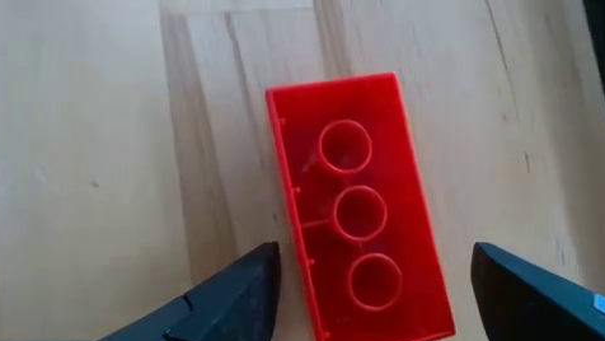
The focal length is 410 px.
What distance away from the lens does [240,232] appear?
11.1 centimetres

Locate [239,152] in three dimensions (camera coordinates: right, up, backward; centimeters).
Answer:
(-1.7, 0.5, -11.4)

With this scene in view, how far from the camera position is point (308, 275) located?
0.088 meters

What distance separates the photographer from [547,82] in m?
0.131

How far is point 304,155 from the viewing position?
0.311 feet

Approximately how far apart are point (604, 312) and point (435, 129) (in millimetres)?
71

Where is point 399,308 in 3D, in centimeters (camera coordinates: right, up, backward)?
(2.2, -3.1, -9.0)

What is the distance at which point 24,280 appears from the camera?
4.04 inches

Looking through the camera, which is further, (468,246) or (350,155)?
(468,246)

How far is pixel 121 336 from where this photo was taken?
6.2 centimetres

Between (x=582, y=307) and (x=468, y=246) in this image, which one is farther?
(x=468, y=246)

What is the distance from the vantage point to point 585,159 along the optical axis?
128 mm

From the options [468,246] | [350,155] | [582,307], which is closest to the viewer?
[582,307]

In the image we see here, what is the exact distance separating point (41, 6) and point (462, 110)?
0.119 meters

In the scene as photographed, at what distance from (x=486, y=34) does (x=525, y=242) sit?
0.222 feet

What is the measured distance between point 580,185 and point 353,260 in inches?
3.43

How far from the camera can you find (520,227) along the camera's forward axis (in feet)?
0.397
